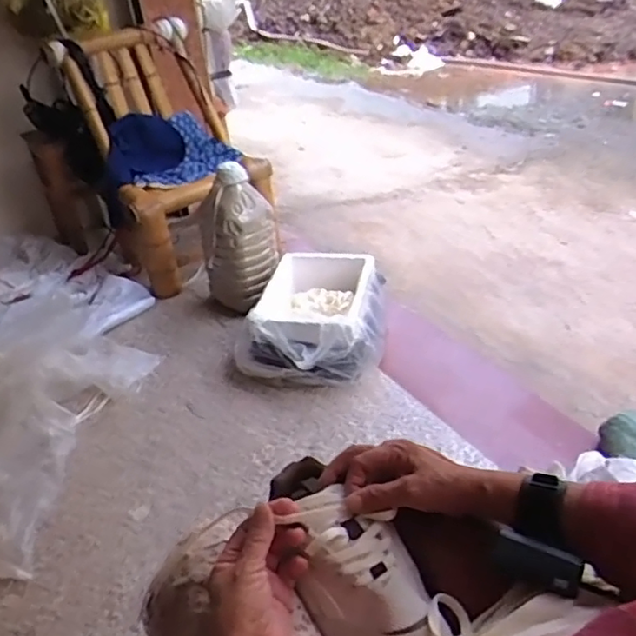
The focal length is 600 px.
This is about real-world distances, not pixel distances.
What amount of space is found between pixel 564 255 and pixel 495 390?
3.253 feet

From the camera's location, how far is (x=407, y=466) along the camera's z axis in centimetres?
56.2

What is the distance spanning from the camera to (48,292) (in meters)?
1.81

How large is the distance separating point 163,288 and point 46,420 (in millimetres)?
646

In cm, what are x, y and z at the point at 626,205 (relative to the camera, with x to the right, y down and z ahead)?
(135.0, -49.2, 262.3)

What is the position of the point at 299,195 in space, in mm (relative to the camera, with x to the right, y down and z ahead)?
(-85, -557, 2738)

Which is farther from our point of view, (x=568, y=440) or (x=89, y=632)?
(x=568, y=440)

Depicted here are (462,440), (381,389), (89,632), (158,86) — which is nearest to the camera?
(89,632)

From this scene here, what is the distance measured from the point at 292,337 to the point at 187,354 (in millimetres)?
343

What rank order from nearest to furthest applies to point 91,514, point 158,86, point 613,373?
point 91,514
point 613,373
point 158,86

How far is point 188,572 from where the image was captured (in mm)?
529

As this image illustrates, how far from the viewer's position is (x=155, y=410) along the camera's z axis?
4.604ft

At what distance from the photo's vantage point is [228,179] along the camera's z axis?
5.353 ft

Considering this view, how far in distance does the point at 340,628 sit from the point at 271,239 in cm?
132.3

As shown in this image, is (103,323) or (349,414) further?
(103,323)

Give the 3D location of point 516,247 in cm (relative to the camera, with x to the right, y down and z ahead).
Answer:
(74.8, -26.7, 225.9)

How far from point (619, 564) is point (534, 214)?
226.1cm

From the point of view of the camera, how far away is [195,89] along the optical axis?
2.10m

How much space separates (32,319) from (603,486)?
1590 millimetres

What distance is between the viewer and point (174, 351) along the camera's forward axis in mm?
1604

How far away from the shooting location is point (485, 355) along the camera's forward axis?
62.76 inches

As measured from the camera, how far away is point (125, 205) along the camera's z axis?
5.779 ft
